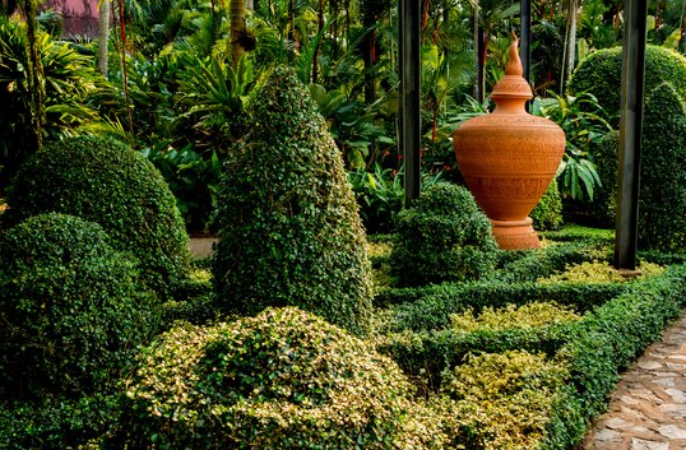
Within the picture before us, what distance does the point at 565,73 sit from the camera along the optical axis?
19.9m

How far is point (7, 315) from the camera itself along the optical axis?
9.53 feet

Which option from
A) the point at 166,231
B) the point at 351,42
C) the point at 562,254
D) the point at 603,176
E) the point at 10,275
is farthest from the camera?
the point at 351,42

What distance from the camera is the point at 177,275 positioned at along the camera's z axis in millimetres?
4629

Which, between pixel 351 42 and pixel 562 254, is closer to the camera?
pixel 562 254

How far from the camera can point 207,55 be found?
13442 mm

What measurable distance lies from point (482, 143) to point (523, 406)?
405 cm

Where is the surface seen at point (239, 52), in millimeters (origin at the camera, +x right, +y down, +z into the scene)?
(-1259, -2087, 7911)

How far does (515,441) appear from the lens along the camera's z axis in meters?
2.70

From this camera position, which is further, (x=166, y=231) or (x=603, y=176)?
(x=603, y=176)

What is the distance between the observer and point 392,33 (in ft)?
35.0

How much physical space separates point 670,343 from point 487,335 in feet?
5.03

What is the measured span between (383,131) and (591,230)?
3093mm

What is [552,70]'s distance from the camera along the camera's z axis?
20223 mm

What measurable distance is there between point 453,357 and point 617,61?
381 inches

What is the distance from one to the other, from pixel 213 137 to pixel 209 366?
287 inches

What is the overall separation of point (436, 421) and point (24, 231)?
2135 millimetres

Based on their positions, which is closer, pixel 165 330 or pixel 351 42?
pixel 165 330

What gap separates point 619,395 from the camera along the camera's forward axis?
3.53 m

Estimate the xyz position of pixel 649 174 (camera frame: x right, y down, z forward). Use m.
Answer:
(2.93, -0.49, 6.19)

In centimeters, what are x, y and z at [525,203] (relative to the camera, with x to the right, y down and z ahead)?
(190, -23, 677)

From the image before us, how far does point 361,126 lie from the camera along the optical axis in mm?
9001

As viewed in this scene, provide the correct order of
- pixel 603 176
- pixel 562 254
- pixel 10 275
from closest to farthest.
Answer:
pixel 10 275 < pixel 562 254 < pixel 603 176
